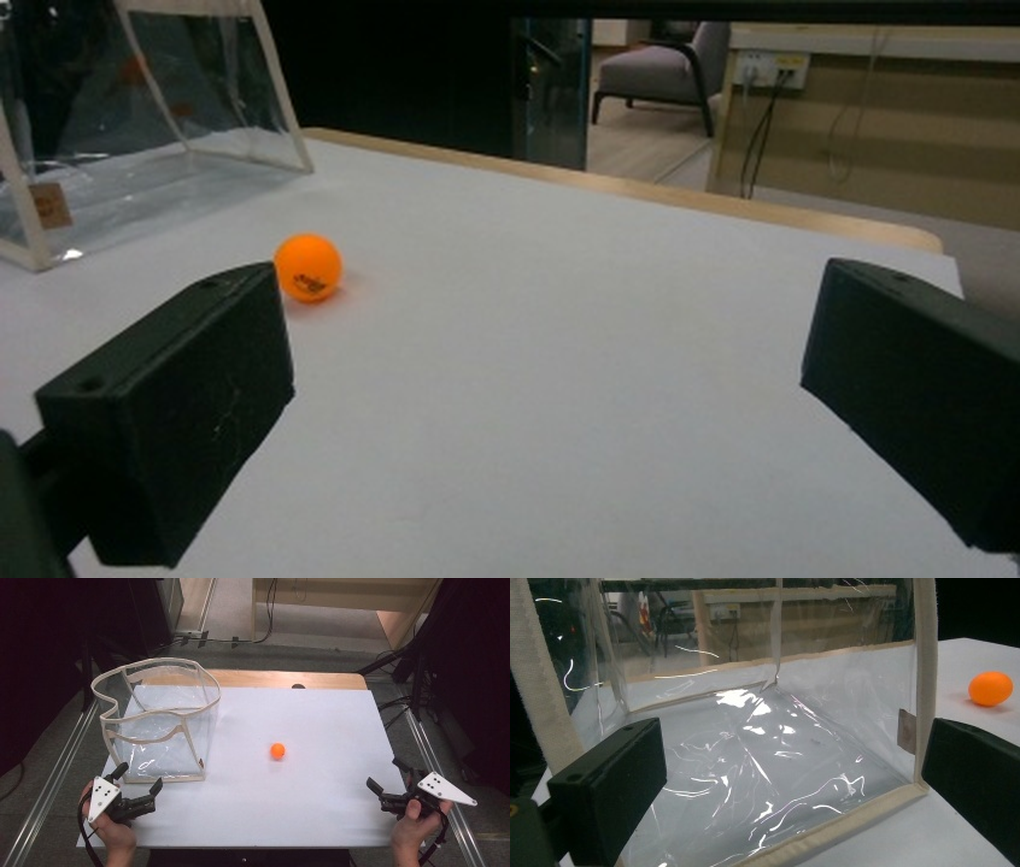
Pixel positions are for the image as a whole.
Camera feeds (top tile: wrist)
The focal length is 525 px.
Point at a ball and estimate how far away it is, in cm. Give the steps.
Position in the image: (309, 265)
Opposite edges: (301, 235), (319, 304)
Apparent span = sqrt((319 - 301)^2 + (304 - 235)^2) = 71 px
Physical span: about 4.1 cm
Depth = focal length * physical span / apparent span = 525 * 4.1 / 71 = 30.3 cm
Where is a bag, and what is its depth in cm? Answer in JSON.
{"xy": [133, 133], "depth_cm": 49.5}
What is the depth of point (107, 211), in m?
0.448
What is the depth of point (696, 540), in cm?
17.6
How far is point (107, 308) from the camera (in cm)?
32.1
